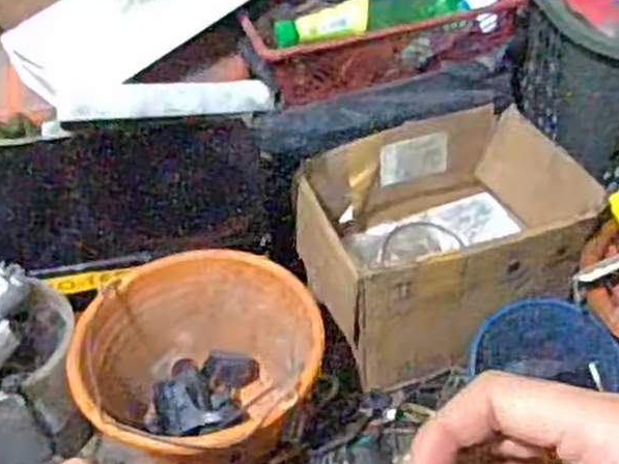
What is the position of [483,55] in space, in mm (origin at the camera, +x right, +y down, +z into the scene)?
(215, -218, 1029)

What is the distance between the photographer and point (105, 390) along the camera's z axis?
3.025 feet

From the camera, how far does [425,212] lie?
1.065 m

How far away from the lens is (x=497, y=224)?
1.075m

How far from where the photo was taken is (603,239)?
0.933 meters

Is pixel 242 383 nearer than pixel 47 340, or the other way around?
pixel 47 340

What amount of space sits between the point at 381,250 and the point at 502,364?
0.207m

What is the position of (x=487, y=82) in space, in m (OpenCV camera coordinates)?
(0.223, -0.186, 1.038)

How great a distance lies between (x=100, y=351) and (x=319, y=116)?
389 mm

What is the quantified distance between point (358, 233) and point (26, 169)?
40.8 cm

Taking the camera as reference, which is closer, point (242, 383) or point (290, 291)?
point (290, 291)

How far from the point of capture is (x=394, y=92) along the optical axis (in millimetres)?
1033

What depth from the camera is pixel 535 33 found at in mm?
1012

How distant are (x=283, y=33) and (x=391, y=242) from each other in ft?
0.956

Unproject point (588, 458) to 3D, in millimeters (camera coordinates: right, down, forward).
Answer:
(79, 64, 230)

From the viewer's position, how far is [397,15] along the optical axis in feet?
3.258

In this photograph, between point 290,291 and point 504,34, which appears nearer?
point 290,291

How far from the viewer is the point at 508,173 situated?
1009 mm

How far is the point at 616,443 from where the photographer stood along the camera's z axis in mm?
226

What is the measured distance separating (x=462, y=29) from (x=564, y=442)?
0.852 metres
